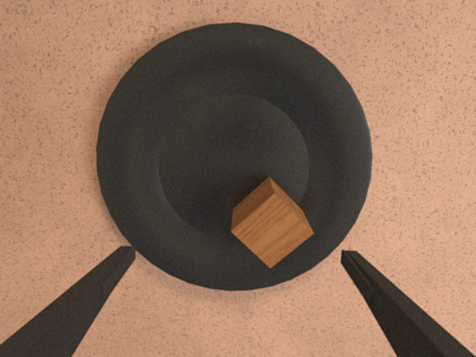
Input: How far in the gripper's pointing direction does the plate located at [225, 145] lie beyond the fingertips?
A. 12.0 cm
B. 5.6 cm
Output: A. 12.0 cm
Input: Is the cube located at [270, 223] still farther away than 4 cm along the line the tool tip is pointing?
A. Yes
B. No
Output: A. Yes
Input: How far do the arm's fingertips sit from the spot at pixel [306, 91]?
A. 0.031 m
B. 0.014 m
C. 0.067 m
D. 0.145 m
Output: D. 0.145 m
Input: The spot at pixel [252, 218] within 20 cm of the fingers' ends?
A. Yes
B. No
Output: A. Yes
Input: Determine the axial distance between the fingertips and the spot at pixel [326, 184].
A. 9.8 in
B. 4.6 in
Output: B. 4.6 in
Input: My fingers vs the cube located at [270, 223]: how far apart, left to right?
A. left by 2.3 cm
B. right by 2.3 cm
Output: B. right by 2.3 cm
